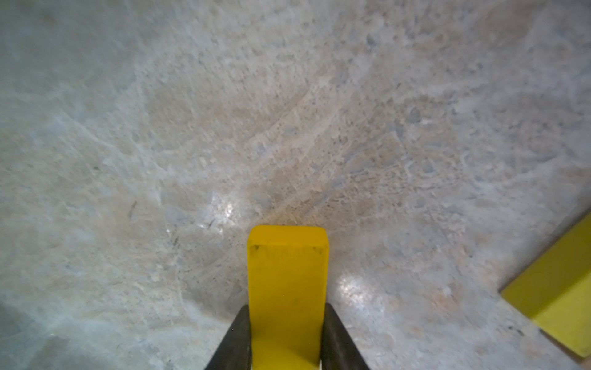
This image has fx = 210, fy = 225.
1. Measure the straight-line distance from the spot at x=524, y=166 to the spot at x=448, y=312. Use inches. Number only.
2.4
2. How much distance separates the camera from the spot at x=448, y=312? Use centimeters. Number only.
9.0
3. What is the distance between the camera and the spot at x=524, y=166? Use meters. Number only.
0.073
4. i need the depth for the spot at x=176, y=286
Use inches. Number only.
3.7
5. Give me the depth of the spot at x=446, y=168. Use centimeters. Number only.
7.5
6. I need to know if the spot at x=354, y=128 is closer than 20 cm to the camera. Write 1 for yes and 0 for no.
1
